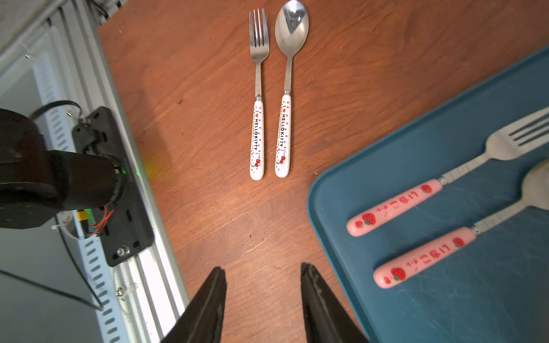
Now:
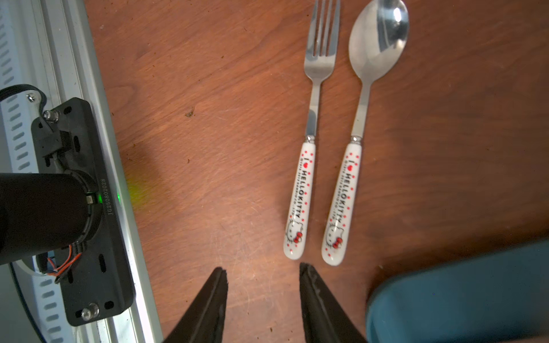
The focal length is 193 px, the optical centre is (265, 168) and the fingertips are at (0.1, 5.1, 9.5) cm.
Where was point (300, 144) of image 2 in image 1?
[253, 104]
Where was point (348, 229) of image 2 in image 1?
[288, 150]
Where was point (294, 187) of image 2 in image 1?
[252, 131]
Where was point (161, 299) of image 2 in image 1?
[172, 235]
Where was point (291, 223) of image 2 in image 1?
[252, 155]
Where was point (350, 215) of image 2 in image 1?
[289, 140]
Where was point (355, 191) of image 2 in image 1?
[290, 125]
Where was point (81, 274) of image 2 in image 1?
[114, 227]
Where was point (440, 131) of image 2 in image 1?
[339, 77]
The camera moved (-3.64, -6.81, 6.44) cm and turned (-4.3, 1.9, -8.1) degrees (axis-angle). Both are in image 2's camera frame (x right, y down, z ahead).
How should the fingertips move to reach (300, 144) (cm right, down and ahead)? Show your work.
Match in image 1: (253, 104)
Lens distortion: small, but non-square pixels can throw off triangulation
Estimated depth ≈ 15.1 cm
Right of the camera = (x - centre x) × depth / focal length = (300 - 265) × 15.1 / 193 = 2.7 cm
Down from the camera = (y - centre y) × depth / focal length = (144 - 168) × 15.1 / 193 = -1.9 cm
Offset = (right, down, depth) - fingertips = (2.7, -1.9, 15.1) - (0.1, 5.1, 9.5) = (2.6, -7.0, 5.6) cm
If I closed now, would that point be between the fingertips? no
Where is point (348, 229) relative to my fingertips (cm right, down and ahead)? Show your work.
Match in image 1: (288, 150)
Lens distortion: small
Corrected for the turn = (288, 150) rotated by (4.3, -1.9, 8.1) degrees = (285, 138)
Disparity in y = 138 - 229 = -91 px
Pixels from centre = 138 - 168 = -30 px
Depth = (focal length × move down - pixels from centre × move ahead) / disparity = (193 × (-6.81) - (-30) × 6.44) / (-91) = (-1314.33 - (-193.2)) / (-91) = -1121.13 / (-91) = 12.3 cm
Right of the camera ≈ 5.3 cm
Down from the camera ≈ 3.7 cm
Offset = (right, down, depth) - fingertips = (5.3, 3.7, 12.3) - (0.1, 5.1, 9.5) = (5.2, -1.4, 2.8) cm
If I closed now, would that point be between the fingertips? no
